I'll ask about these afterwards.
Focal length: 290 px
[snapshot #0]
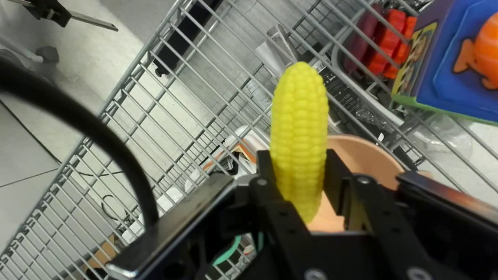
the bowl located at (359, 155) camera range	25.3 centimeters
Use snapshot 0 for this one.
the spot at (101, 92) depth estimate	120.8 centimeters
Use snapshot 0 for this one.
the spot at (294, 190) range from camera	15.7 centimeters
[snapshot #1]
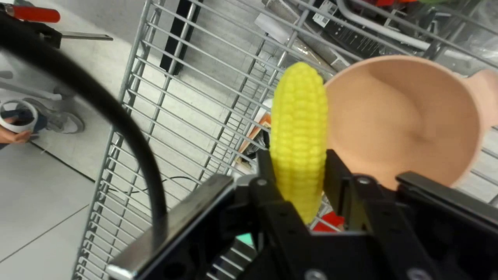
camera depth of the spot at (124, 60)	114.7 centimeters
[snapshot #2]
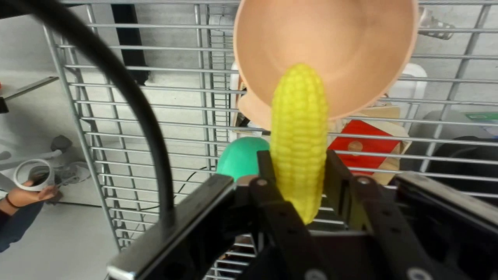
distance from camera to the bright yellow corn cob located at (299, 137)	14.8 centimeters
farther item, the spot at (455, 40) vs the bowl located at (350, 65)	The spot at (455, 40)
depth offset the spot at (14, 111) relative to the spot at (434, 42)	33.3 centimeters
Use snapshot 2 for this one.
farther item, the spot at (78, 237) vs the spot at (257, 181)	The spot at (78, 237)
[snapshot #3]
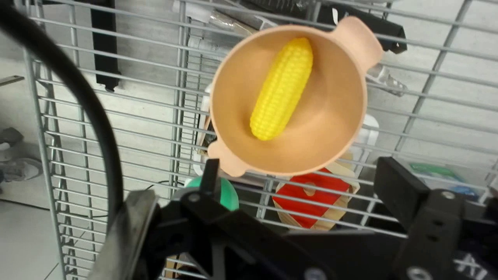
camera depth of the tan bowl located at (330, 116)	25.9 centimeters
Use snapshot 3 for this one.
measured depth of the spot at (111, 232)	9.1 centimeters
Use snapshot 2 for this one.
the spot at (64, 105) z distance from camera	119.7 centimeters
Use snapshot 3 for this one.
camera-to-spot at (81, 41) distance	98.9 centimeters
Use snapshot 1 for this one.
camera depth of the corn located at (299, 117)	14.6 centimeters
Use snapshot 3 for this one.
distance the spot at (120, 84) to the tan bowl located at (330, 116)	99.3 centimeters
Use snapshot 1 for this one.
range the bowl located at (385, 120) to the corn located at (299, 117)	14.6 centimeters
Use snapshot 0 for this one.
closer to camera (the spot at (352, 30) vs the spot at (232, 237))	The spot at (232, 237)
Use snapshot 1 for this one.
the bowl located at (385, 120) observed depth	25.5 centimeters
